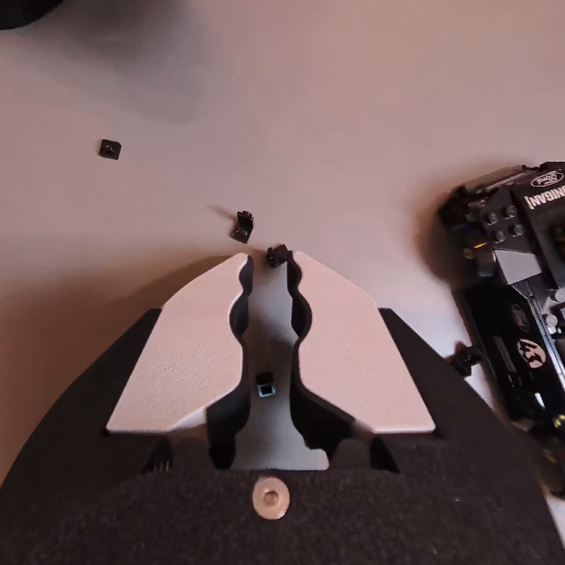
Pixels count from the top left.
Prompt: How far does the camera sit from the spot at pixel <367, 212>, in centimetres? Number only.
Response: 16.0

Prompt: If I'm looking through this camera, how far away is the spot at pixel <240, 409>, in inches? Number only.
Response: 2.9

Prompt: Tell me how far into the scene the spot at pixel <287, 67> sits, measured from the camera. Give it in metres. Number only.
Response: 0.162

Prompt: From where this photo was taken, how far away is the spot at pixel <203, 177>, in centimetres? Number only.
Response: 15.5

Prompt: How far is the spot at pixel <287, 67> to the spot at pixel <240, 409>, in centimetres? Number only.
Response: 16.7

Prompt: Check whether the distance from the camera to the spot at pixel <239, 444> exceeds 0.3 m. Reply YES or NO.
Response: NO

